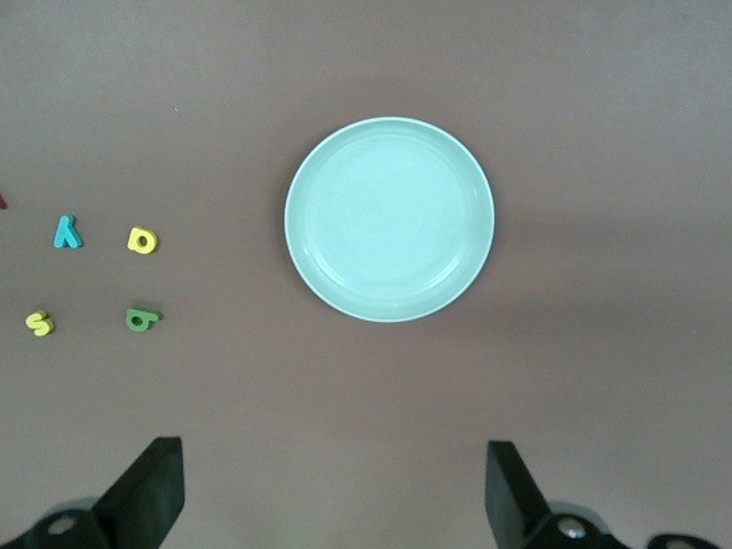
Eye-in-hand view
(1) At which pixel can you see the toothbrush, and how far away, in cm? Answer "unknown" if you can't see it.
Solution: unknown
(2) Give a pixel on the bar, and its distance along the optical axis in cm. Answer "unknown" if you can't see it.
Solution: unknown
